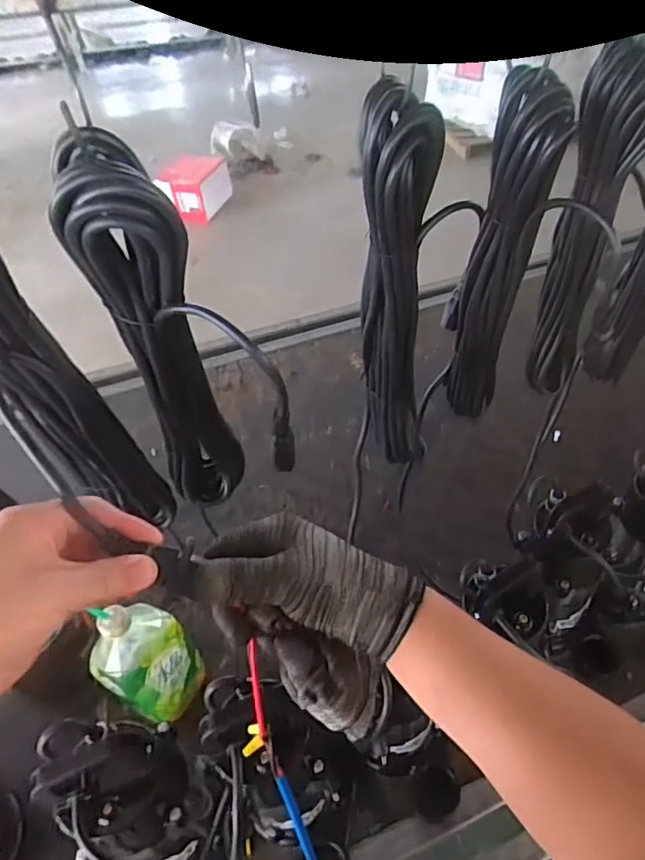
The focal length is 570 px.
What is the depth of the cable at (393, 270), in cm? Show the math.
Edge pixels: (400, 81), (400, 464)
True size ≈ 33.8 cm
Apparent size = 464 - 81 = 383 px
Depth = focal length × true size / apparent size = 570 × 33.8 / 383 = 50.3 cm
